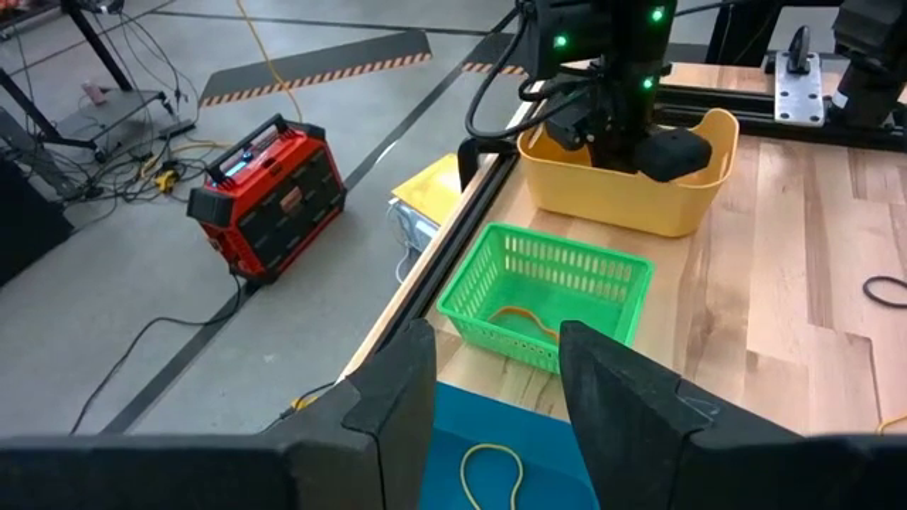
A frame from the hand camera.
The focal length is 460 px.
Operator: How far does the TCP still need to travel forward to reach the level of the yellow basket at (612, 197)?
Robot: Estimated 13.8 in.
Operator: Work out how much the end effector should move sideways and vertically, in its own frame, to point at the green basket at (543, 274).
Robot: The in-plane displacement from the gripper axis to the green basket at (543, 274) amounts to 2.8 in to the right and 4.2 in down.
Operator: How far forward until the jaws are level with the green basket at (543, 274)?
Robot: About 12.2 in, forward only.
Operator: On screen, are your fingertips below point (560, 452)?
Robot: No.
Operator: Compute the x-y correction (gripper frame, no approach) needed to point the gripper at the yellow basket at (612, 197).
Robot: Shift 5.6 in to the right and 1.7 in down.
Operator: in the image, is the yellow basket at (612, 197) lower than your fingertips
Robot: No.
